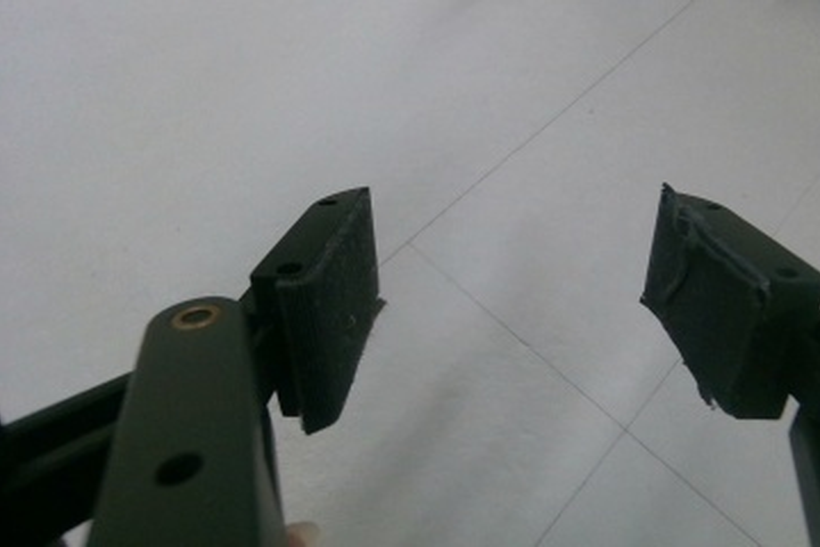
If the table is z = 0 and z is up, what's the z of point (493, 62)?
0.0 cm
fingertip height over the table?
5.5 cm
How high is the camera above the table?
14.8 cm
